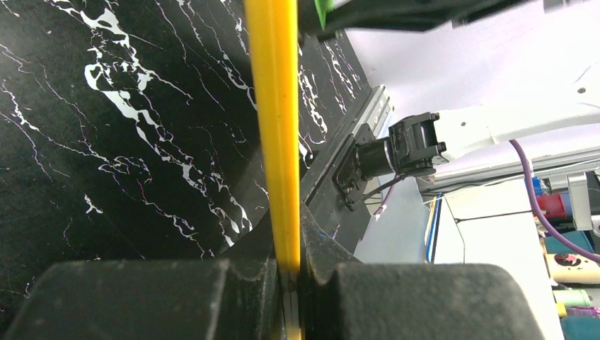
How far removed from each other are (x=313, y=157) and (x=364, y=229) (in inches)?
6.32

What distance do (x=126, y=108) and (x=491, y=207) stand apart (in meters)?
3.69

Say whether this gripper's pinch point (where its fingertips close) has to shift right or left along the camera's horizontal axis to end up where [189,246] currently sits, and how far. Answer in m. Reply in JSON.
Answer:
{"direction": "left", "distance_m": 0.087}

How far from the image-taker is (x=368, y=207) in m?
0.54

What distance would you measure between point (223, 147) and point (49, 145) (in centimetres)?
14.5

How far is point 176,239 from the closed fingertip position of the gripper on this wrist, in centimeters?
14.4

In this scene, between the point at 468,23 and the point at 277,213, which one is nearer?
the point at 277,213

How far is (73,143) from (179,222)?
0.10m

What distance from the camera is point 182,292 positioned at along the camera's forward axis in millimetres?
31

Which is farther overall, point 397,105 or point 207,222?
point 397,105

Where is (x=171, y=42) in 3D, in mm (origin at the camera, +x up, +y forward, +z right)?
(125, 290, -117)

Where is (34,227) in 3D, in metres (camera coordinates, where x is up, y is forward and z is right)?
(-0.033, 0.182, -0.157)

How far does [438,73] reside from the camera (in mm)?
679

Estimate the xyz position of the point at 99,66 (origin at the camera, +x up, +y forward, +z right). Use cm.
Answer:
(8.2, 23.2, -15.0)

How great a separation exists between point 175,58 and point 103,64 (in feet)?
0.23

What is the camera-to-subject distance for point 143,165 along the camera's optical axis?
0.24 meters

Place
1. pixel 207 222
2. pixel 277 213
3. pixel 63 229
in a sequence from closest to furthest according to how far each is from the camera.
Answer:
pixel 277 213 → pixel 63 229 → pixel 207 222

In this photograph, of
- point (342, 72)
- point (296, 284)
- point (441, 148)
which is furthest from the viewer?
point (342, 72)

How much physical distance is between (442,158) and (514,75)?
358 millimetres

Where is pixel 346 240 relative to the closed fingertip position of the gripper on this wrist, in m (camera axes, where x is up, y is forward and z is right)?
(-0.083, 0.308, 0.080)

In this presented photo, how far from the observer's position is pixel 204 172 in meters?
0.29

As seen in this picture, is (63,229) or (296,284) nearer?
(296,284)

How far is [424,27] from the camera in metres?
0.18

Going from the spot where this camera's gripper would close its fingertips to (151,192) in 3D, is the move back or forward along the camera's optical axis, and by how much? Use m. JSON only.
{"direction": "forward", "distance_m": 0.094}

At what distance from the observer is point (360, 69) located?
0.67m

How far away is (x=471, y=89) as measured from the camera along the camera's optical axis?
67.1 cm

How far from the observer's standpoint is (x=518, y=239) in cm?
284.4
